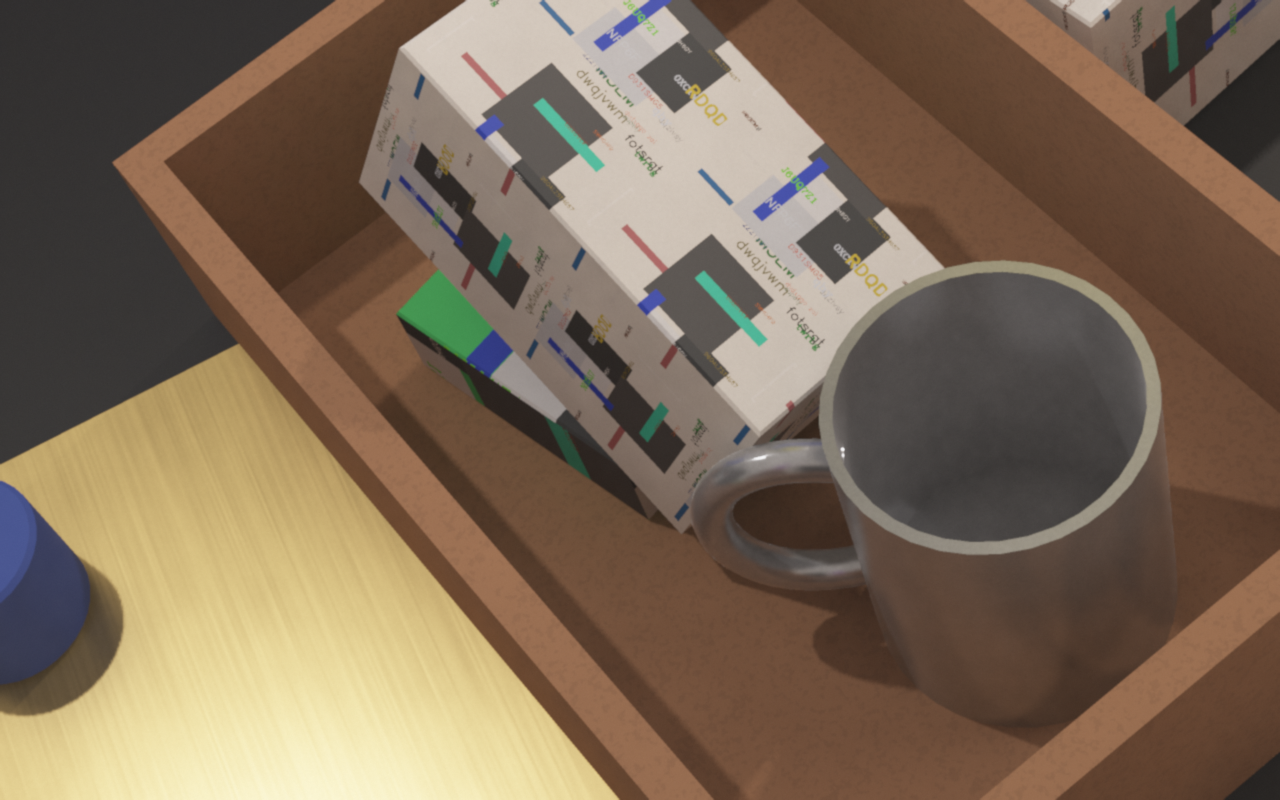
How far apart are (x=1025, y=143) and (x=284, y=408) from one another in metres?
0.22

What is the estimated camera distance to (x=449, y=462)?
0.68 meters

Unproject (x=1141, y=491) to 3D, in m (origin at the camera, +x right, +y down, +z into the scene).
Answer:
(0.108, 0.020, 0.536)

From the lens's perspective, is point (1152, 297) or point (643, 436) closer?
point (643, 436)

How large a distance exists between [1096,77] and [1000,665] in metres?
0.15

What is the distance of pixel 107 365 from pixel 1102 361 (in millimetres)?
302

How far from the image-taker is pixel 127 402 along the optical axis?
717 mm

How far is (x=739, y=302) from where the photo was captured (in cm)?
57.4

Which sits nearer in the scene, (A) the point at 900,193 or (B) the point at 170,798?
(B) the point at 170,798

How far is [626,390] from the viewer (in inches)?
23.64

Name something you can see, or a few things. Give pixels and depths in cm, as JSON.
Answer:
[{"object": "box", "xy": [636, 222], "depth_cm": 57.5}]

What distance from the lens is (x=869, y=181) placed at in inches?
27.37

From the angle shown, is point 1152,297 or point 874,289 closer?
point 874,289

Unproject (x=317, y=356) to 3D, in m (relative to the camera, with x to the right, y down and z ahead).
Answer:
(-0.080, -0.011, 0.616)

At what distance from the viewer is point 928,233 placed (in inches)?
26.85

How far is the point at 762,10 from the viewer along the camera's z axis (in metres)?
0.73

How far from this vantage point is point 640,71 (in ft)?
1.94

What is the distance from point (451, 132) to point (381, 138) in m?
0.04
